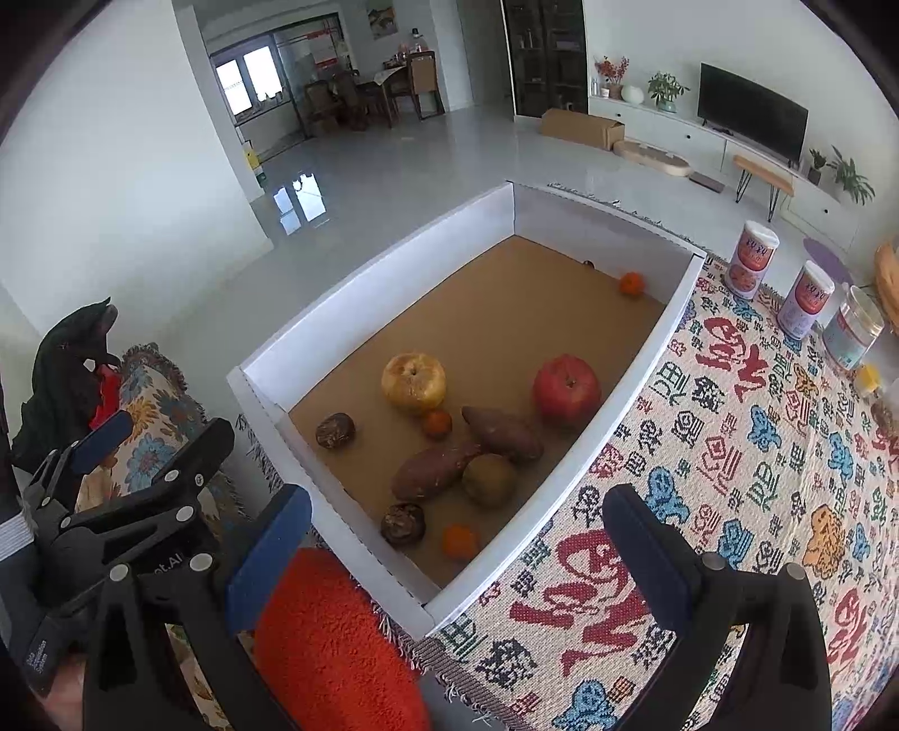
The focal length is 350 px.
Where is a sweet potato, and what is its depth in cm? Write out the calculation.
Pixel: (507, 435)
Opposite edges: (463, 418), (543, 450)
Size in the image = sqrt((543 - 463)^2 + (450 - 418)^2) = 86 px
True size ≈ 8.0 cm
Distance from the camera = focal length * true size / size in the image = 350 * 8.0 / 86 = 32.6 cm
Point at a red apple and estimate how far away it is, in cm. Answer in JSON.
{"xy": [566, 387], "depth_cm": 29.6}
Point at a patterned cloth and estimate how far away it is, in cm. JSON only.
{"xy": [744, 442], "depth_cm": 28.2}
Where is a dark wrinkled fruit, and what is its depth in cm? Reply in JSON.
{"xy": [335, 432], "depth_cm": 33.3}
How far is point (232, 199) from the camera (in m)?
1.321
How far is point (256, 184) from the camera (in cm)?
234.2
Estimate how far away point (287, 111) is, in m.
3.386
